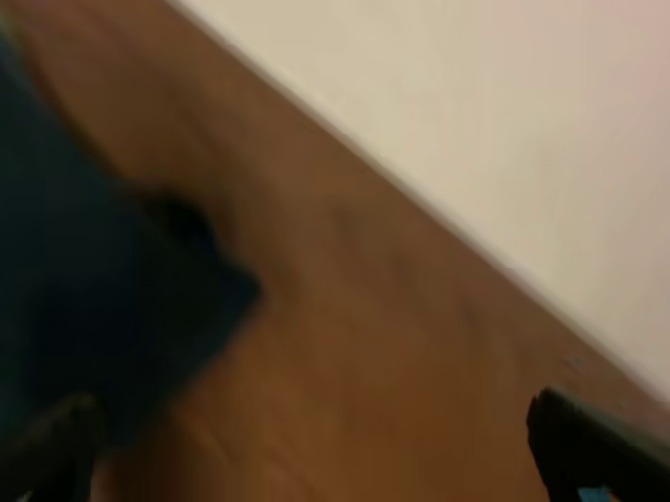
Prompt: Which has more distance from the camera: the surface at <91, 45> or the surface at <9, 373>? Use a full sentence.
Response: For the surface at <9, 373> versus the surface at <91, 45>, the deeper object is the surface at <91, 45>.

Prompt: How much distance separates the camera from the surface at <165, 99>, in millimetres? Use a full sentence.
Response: The surface at <165, 99> appears at a camera distance of 394 millimeters.

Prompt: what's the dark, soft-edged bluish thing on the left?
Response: it looks like a piece of dark blue cloth, though it's blurry.

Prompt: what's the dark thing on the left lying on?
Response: a brown surface

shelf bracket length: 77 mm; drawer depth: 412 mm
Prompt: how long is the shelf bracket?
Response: the shelf bracket is 77 mm long.

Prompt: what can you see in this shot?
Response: a dark bluish cloth-like thing, a brown surface, a plain cream area and black gripper tips at the bottom corners.

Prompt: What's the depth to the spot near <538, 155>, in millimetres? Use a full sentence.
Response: The spot near <538, 155> is at a depth of 462 millimeters.

